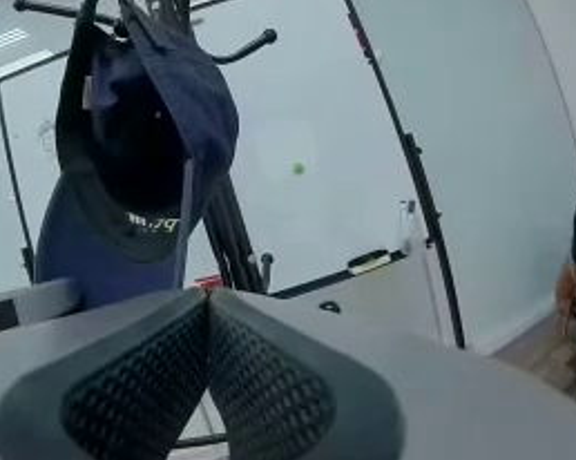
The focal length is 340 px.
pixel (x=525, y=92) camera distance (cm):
144.2
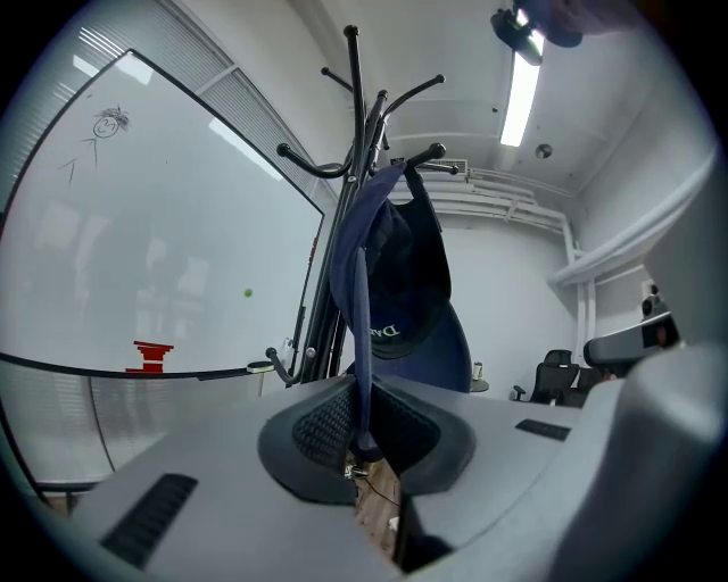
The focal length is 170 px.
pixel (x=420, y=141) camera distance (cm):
168.4
